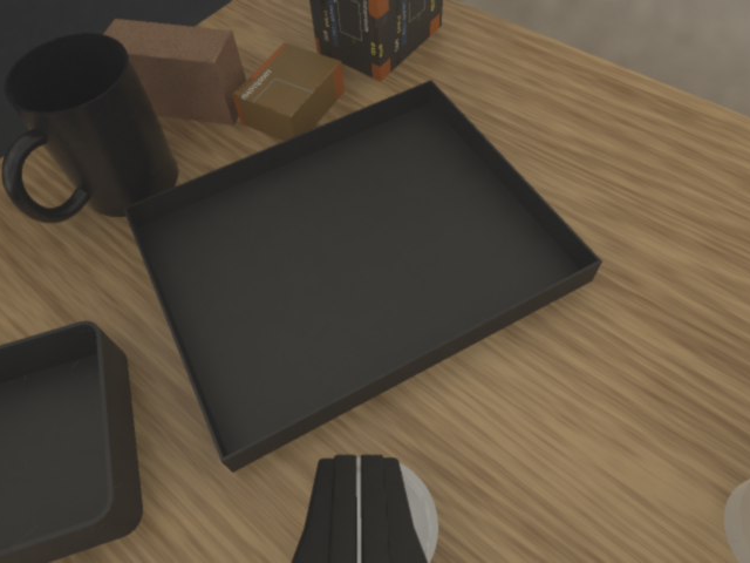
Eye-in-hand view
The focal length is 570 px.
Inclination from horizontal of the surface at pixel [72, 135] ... 90 degrees
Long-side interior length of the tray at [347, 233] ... 22.3 cm
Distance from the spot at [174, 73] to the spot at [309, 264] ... 16.9 cm
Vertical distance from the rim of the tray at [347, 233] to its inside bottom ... 1.9 cm
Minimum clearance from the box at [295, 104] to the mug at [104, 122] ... 5.4 cm
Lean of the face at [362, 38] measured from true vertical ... 0 degrees
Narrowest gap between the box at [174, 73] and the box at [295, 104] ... 0.5 cm
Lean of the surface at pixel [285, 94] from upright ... 90 degrees
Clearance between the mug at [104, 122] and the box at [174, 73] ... 2.8 cm
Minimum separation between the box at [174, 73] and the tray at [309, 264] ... 5.5 cm
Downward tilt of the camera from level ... 58 degrees
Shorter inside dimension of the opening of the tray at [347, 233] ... 17.6 cm
